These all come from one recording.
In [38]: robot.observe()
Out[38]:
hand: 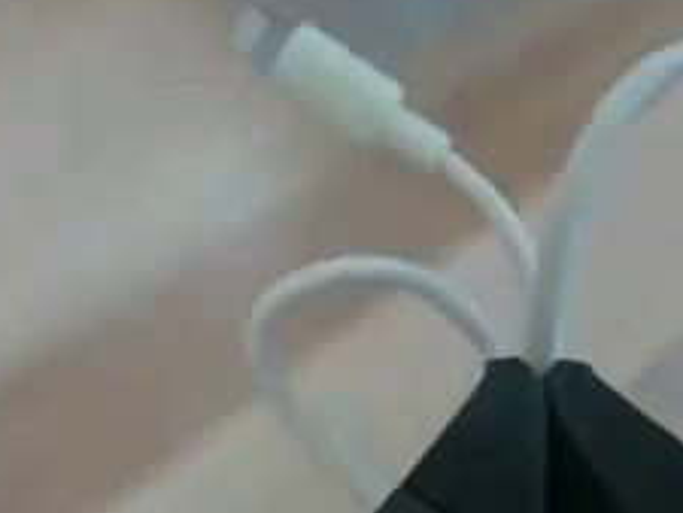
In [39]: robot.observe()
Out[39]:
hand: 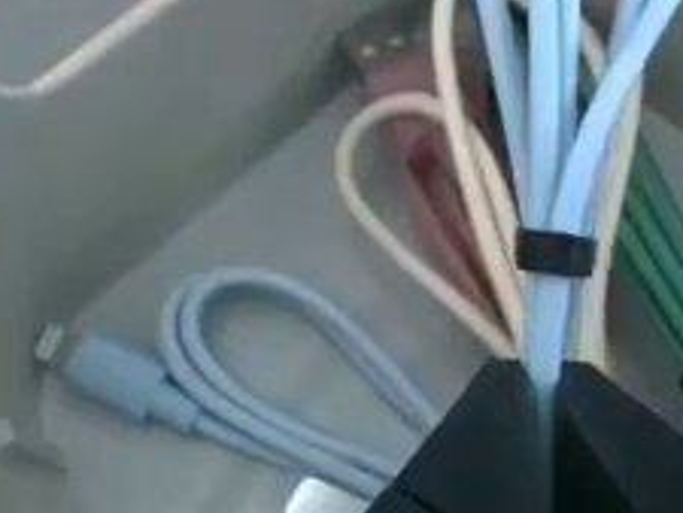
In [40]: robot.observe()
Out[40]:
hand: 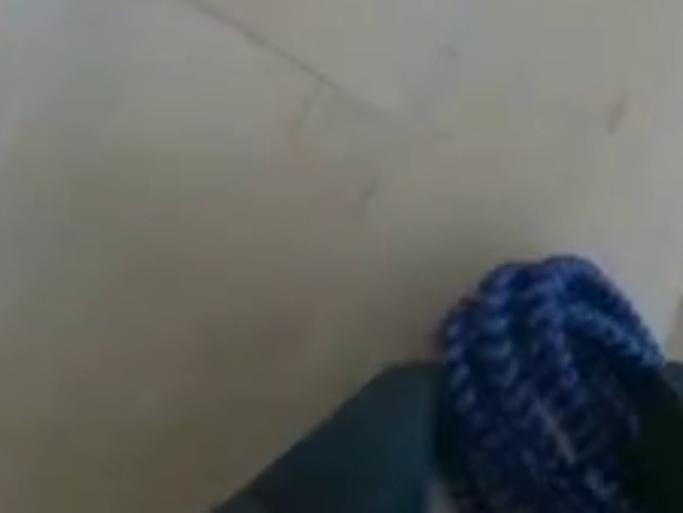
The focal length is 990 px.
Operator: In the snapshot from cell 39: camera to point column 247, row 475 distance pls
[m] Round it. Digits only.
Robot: 0.17
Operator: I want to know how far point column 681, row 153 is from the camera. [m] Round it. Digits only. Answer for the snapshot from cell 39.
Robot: 0.18
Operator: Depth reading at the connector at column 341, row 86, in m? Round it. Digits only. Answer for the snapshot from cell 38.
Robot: 0.20
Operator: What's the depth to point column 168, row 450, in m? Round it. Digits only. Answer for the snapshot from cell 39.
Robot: 0.17
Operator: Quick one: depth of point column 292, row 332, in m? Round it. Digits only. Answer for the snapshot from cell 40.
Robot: 0.11
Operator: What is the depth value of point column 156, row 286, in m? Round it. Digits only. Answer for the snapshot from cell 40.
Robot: 0.10
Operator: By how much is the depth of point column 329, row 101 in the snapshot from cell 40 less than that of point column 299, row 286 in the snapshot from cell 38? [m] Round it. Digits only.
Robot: 0.09
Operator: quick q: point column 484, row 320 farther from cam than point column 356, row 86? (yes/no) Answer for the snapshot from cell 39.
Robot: no
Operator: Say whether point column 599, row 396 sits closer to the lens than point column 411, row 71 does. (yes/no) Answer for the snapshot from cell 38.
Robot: yes
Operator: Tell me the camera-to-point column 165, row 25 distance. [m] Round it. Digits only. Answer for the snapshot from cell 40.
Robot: 0.10
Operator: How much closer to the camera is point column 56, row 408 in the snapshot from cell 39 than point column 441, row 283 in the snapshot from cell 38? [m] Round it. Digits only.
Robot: 0.03
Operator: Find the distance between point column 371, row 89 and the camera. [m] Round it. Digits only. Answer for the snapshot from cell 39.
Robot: 0.19
